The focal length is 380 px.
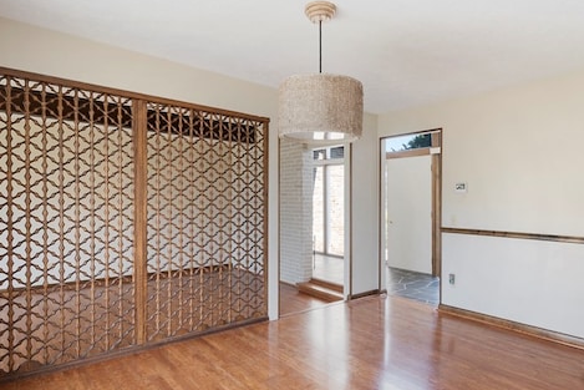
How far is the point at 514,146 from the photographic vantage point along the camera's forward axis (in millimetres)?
3826

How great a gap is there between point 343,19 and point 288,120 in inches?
36.2

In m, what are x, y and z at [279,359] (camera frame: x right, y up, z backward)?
(-0.10, -1.32, -3.02)

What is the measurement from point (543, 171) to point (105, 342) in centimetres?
426

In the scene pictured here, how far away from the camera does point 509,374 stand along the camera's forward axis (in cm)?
271

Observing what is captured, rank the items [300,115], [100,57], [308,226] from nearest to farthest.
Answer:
[300,115], [100,57], [308,226]

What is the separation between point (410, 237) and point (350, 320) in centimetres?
306

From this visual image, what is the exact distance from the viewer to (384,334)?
3.58m

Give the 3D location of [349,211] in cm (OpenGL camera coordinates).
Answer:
(75, -22, -492)

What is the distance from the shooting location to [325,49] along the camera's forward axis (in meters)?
3.08

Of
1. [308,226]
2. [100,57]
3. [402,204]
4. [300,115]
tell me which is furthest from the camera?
[402,204]

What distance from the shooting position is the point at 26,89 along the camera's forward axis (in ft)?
9.13

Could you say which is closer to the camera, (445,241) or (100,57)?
(100,57)

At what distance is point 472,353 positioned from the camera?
3.11 m

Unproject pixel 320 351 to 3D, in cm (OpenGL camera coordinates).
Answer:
(25, -133, -316)

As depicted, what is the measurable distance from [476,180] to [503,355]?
1869mm

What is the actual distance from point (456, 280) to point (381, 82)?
2362 mm

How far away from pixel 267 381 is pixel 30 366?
1.69 meters

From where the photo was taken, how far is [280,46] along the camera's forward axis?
121 inches

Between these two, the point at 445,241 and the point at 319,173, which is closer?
the point at 445,241

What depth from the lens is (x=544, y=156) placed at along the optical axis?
359cm

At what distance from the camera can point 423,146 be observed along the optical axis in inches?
248

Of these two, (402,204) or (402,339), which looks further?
(402,204)
